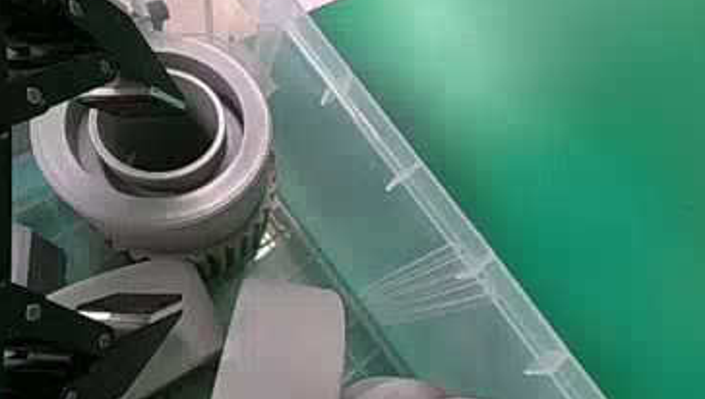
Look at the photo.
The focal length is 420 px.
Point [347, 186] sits 21.6 cm from the camera.
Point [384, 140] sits 17.7 cm from the camera.
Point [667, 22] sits 47.5 cm from the camera.
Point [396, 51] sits 38.7 cm from the camera.
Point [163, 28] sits 22.2 cm from the camera.
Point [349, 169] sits 20.5 cm from the camera.
